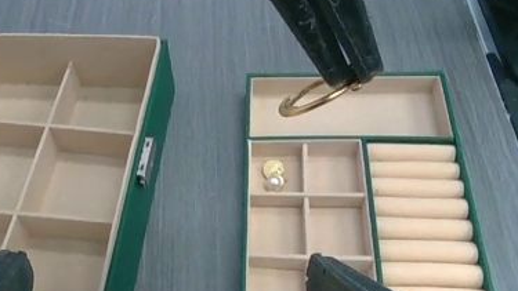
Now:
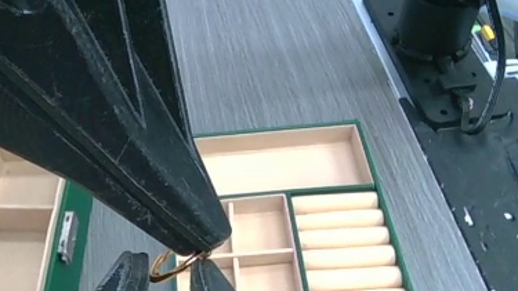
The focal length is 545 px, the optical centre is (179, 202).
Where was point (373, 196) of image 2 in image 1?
[451, 149]
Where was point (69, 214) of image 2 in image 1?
[149, 140]
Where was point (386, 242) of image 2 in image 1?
[460, 195]
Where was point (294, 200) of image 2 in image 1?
[370, 147]
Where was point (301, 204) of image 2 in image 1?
[376, 151]
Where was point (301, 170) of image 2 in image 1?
[378, 118]
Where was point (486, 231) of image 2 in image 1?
out of view
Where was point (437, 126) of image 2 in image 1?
out of view
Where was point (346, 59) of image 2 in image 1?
[433, 9]
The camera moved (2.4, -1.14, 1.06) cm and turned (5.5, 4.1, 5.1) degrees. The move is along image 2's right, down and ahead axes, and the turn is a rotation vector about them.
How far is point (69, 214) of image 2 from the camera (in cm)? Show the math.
Match in image 1: (149, 140)
Lens distortion: small
Without the rotation = (149, 140) rotated by (-5.5, -4.1, -5.1) degrees = (107, 197)
Parallax in x = 107 - 69 = 38 px
Pixels from centre = 107 - 179 = -72 px
Depth = (focal length * move right - pixels from centre * move ahead) / parallax = (545 * 2.4 - (-72) * 1.06) / 38 = (1308 - (-76.32)) / 38 = 1384.32 / 38 = 36.4 cm
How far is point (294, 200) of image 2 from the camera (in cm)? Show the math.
Match in image 1: (370, 147)
Lens distortion: small
Without the rotation = (370, 147) rotated by (-5.5, -4.1, -5.1) degrees = (323, 186)
Parallax in x = 323 - 294 = 29 px
Pixels from centre = 323 - 179 = 144 px
Depth = (focal length * move right - pixels from centre * move ahead) / parallax = (545 * 2.4 - 144 * 1.06) / 29 = (1308 - 152.64) / 29 = 1155.36 / 29 = 39.8 cm
